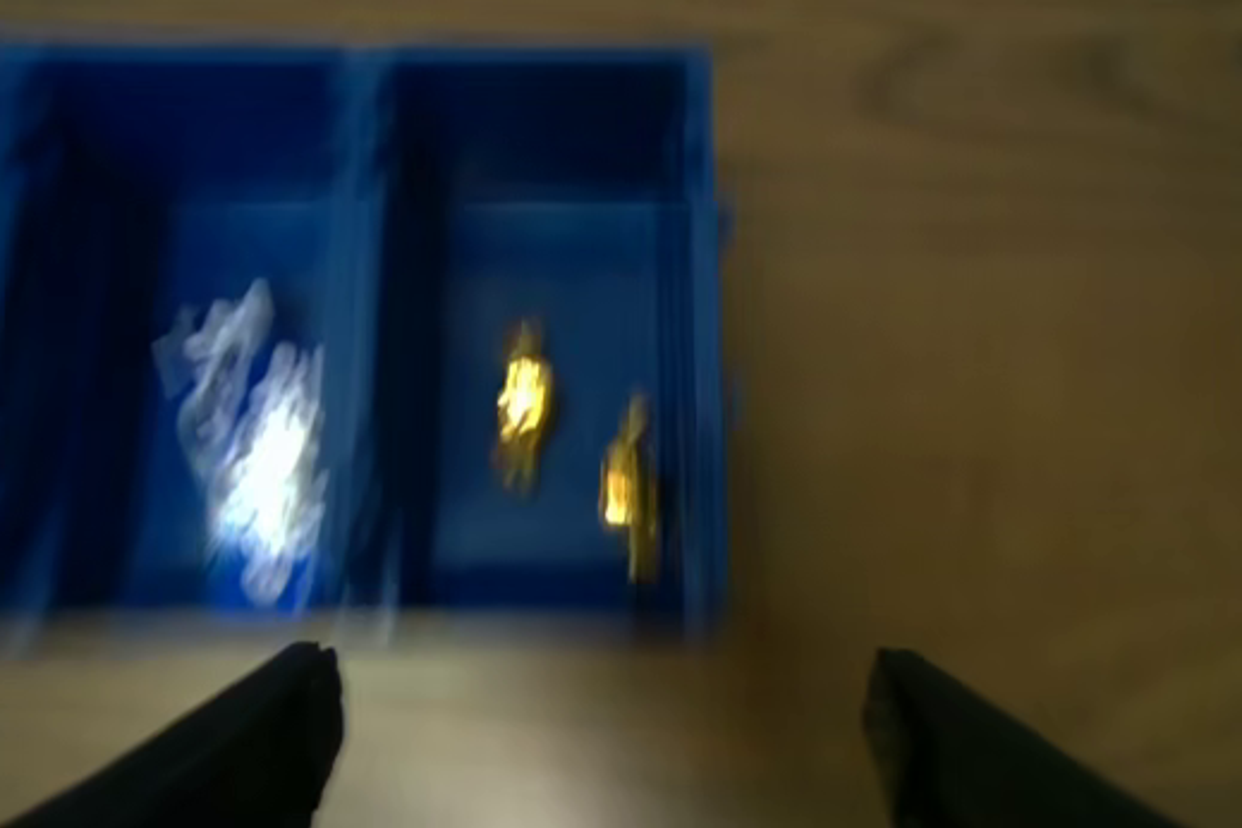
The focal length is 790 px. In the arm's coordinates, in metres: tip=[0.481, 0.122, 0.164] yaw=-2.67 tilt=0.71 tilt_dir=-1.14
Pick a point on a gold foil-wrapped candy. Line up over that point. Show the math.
Gold foil-wrapped candy: at (525, 405)
Spot straight below the gripper: (596, 606)
Error right in the picture ≈ -0.027 m
Error up in the picture ≈ 0.069 m
Picture right, in the arm's axes = (cos(yaw), sin(yaw)) = (cos(-2.67), sin(-2.67)) = (-0.891, -0.454)
Picture up, in the arm's axes = (-sin(yaw), cos(yaw)) = (0.454, -0.891)
Move = error right × picture right + error up × picture up = -0.027 × (-0.891, -0.454) + 0.069 × (0.454, -0.891) = (0.055, -0.049) m
New position = tip + move = (0.481, 0.122) + (0.055, -0.049) = (0.536, 0.073) m
Length of the move = √(0.055² + (-0.049)²) = 0.074 m
Lined up to begin with (within 0.02 m)? 0.074 ≥ 0.02, so no
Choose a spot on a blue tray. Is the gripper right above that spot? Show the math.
Blue tray: at (455, 190)
Spot straight below the gripper: (596, 606)
Error right in the picture ≈ -0.056 m
Error up in the picture ≈ 0.148 m
Picture right, in the arm's axes = (cos(yaw), sin(yaw)) = (cos(-2.67), sin(-2.67)) = (-0.891, -0.454)
Picture up, in the arm's axes = (-sin(yaw), cos(yaw)) = (0.454, -0.891)
Move = error right × picture right + error up × picture up = -0.056 × (-0.891, -0.454) + 0.148 × (0.454, -0.891) = (0.117, -0.106) m
New position = tip + move = (0.481, 0.122) + (0.117, -0.106) = (0.598, 0.016) m
Length of the move = √(0.117² + (-0.106)²) = 0.158 m
Lined up (within 0.02 m)? 0.158 ≥ 0.02, so no
